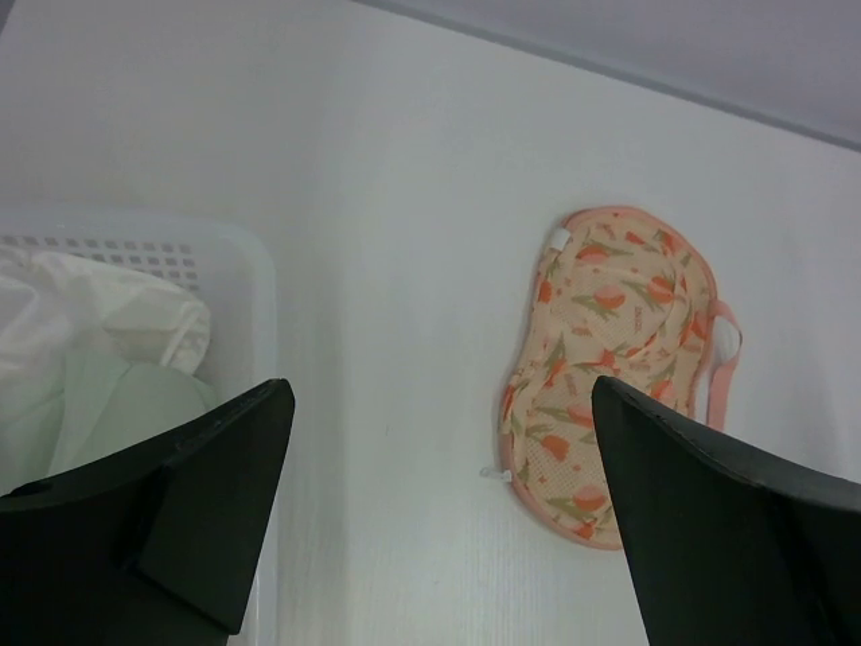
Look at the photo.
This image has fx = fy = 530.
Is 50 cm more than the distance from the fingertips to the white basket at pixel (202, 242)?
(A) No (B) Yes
(B)
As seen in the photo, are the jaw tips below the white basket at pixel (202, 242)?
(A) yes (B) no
(A)
